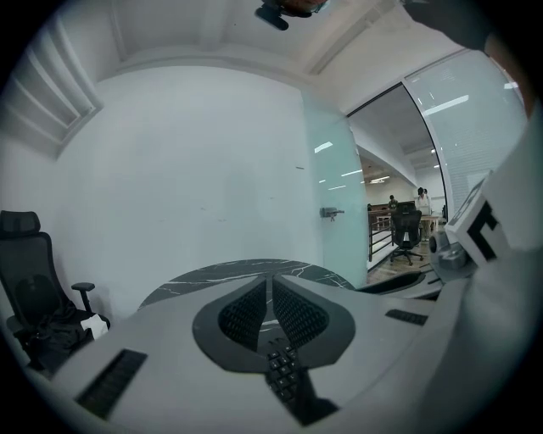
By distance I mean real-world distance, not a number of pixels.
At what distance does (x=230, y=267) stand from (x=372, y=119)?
10.539 ft

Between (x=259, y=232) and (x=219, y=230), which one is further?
(x=259, y=232)

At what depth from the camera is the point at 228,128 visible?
2.752 ft

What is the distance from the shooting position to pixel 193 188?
0.743 meters

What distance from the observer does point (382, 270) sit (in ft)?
5.449

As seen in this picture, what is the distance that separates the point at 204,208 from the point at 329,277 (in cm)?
79.1

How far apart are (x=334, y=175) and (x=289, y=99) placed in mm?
938

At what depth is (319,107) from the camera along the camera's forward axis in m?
1.195

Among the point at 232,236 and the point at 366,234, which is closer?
the point at 232,236

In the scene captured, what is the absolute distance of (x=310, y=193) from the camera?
107.5cm

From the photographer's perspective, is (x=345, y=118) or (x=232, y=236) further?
(x=345, y=118)

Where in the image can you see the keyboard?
[284, 374]

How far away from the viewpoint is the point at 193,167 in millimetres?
745

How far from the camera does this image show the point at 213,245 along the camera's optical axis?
30.38 inches

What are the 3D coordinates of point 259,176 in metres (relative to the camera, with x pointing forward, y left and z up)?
(0.917, 0.076, 0.278)

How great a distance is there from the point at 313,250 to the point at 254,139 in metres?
1.030

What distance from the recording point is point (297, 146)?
3.479 feet

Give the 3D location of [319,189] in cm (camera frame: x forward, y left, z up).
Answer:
(110.1, -45.0, 22.7)
